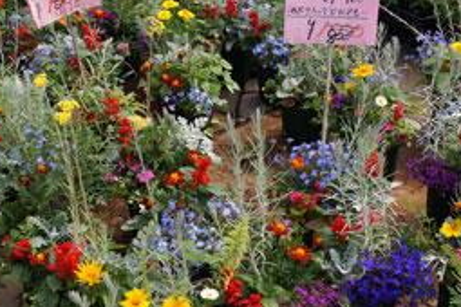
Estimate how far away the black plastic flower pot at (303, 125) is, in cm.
409.4
